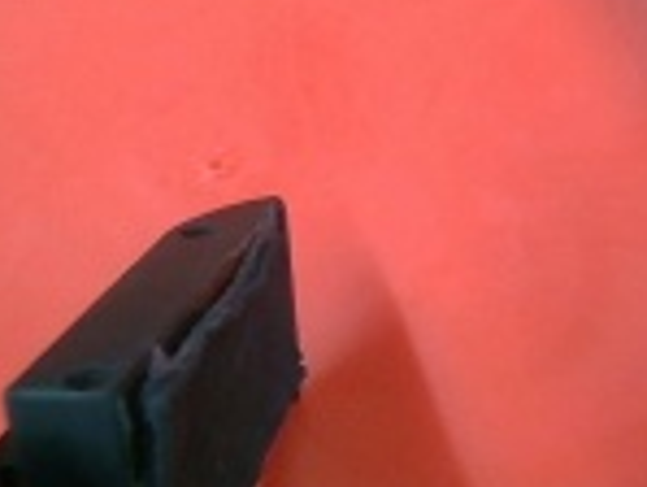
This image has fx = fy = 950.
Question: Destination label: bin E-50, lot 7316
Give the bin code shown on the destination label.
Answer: Bin E-50

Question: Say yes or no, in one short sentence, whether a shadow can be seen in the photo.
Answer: Yes, a shadow can be seen.

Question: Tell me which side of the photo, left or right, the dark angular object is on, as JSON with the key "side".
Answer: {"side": "left"}

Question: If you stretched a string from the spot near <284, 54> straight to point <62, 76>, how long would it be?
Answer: 0.027 m

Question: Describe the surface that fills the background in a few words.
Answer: A plain, reddish-orange surface

